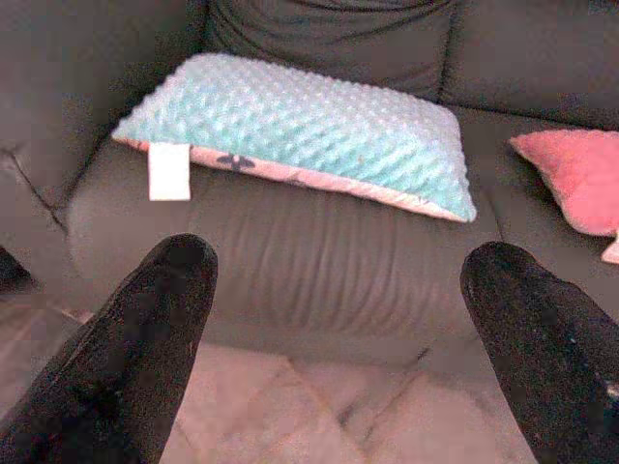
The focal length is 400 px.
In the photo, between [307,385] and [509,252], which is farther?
[307,385]

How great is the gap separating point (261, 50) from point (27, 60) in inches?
17.02

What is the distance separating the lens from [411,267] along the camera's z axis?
47.3cm

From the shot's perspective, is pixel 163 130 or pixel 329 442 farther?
pixel 329 442

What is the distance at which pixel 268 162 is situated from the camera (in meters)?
0.48

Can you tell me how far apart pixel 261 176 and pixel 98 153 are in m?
0.20

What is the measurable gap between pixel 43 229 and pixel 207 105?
0.884 ft

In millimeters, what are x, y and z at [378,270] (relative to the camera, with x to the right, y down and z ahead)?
(80, 45, 473)

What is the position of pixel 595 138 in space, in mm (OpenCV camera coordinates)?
(425, -141, 588)

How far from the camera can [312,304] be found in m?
0.50

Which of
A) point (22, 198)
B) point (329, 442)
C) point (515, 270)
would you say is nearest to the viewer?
point (515, 270)

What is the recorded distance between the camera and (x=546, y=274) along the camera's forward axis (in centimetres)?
8.1

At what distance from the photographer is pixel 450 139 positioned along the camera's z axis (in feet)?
1.63

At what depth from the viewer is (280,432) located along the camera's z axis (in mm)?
741

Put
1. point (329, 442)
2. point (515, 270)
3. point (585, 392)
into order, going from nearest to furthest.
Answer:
point (585, 392)
point (515, 270)
point (329, 442)

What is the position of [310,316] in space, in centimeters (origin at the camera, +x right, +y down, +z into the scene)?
(-0.1, 11.0, 51.4)

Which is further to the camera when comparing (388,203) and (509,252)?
(388,203)

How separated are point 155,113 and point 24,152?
0.14 meters

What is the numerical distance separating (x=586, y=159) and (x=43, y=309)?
1.05 meters

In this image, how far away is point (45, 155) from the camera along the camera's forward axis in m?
0.43

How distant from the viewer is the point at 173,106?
0.46 meters

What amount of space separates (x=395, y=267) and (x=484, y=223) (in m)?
0.14

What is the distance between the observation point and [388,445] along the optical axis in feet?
2.47
